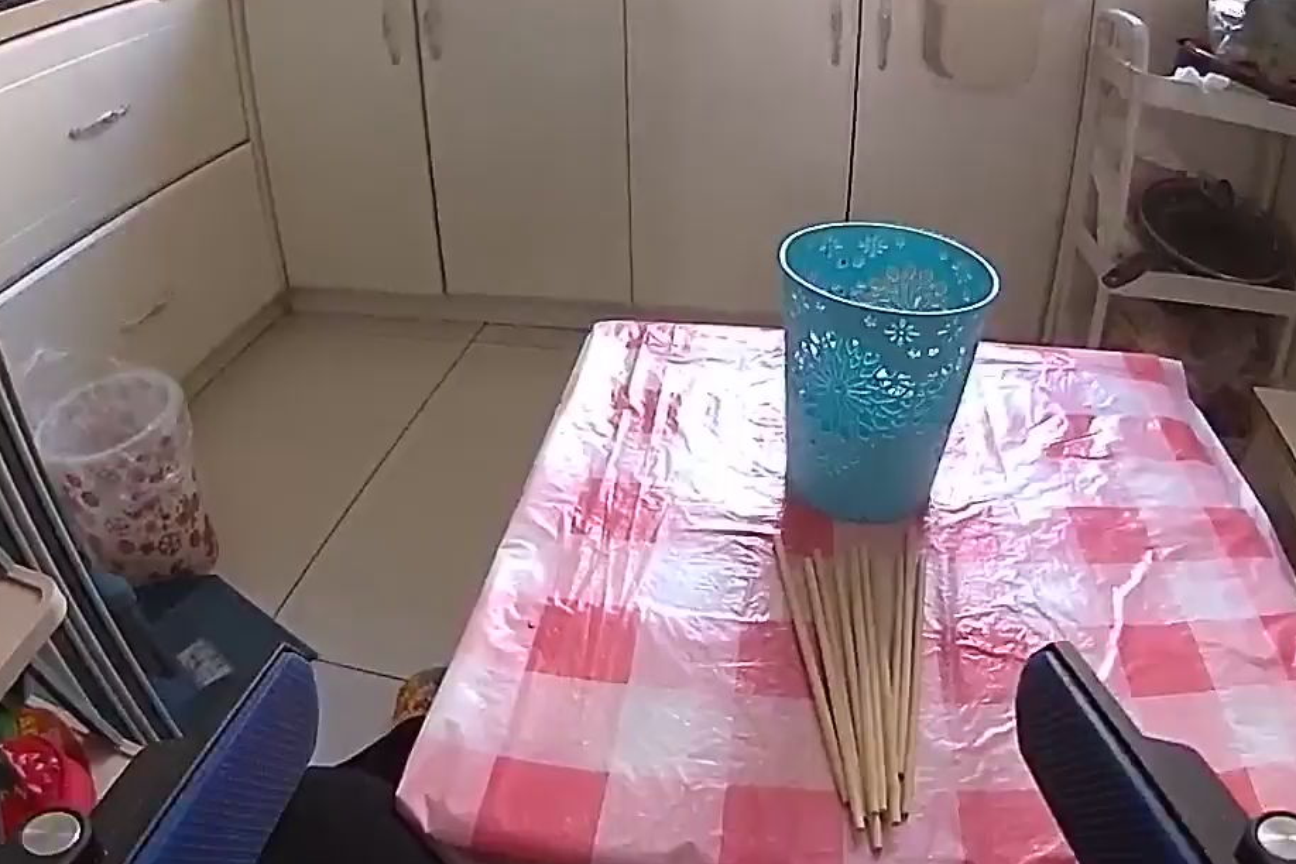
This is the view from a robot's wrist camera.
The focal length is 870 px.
Does the blue basket at (860, 428) have a width smaller than 5 cm? True or false?
false

For reaching the plastic bag at (1275, 7), does the blue basket at (860, 428) go up or down in the picture?
up

The blue basket at (860, 428) is the target. Which way does the plastic bag at (1275, 7) have to move in the image to reach it, right or left?
left

If someone dragged the plastic bag at (1275, 7) to the blue basket at (860, 428), would that drag bring the object closer to the camera or farther from it?
closer

